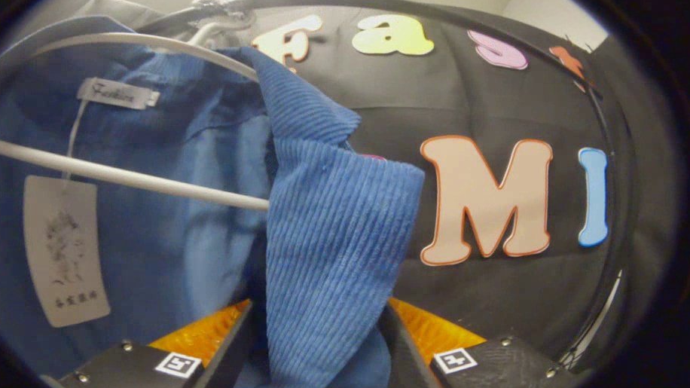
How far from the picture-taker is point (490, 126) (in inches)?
18.53

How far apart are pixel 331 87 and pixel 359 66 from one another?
0.355ft

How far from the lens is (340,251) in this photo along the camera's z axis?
0.094 metres

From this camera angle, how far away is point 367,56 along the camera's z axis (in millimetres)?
565

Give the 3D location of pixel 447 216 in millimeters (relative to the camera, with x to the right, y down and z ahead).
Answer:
(214, 51, 467)

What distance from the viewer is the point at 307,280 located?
0.094 metres

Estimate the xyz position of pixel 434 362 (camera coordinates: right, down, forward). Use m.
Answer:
(0.035, 0.067, 0.062)

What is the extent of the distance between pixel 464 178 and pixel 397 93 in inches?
10.65

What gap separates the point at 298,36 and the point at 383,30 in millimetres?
266

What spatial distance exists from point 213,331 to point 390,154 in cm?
47.5

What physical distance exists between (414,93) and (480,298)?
0.560 meters

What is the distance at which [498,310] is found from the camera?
425 millimetres

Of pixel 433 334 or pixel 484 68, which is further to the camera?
pixel 484 68

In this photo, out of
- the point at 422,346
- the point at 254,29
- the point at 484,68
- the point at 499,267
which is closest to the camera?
the point at 422,346

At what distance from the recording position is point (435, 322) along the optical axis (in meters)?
0.098

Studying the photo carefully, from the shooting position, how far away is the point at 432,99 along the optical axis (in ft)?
1.650

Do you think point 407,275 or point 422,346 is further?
point 407,275

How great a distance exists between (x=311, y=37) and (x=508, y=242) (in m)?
0.833

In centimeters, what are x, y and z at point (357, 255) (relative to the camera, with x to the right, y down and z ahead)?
(0.5, 2.8, 9.3)

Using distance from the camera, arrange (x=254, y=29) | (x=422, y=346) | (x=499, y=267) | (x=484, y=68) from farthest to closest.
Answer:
1. (x=254, y=29)
2. (x=484, y=68)
3. (x=499, y=267)
4. (x=422, y=346)

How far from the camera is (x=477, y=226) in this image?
457mm

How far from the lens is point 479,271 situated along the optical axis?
45.3 centimetres
